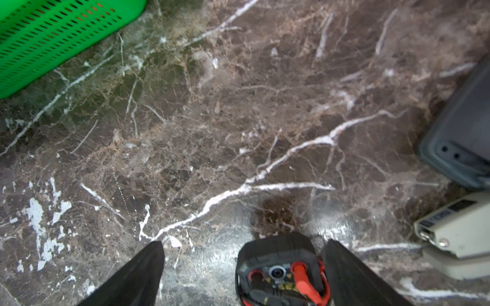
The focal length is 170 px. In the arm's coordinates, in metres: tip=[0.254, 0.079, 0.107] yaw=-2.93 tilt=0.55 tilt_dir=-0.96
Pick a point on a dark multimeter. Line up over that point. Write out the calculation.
Dark multimeter: pixel (279, 274)
Going straight down, the gripper lands at: (264, 206)
Gap right in the picture ~ 0.019 m
Gap up in the picture ~ -0.036 m
Picture right, in the arm's axes = (cos(yaw), sin(yaw)) = (cos(-2.93), sin(-2.93)) = (-0.978, -0.210)
Picture up, in the arm's axes = (-sin(yaw), cos(yaw)) = (0.210, -0.978)
Move = gap right * picture right + gap up * picture up = 0.019 * (-0.978, -0.210) + (-0.036) * (0.210, -0.978) = (-0.026, 0.031) m
Goal = tip + move = (0.254, 0.079) + (-0.026, 0.031) = (0.228, 0.110) m
Length of the move = sqrt((-0.026)**2 + 0.031**2) = 0.040 m
Lined up before the move (within 0.02 m)? 0.040 >= 0.02, so no
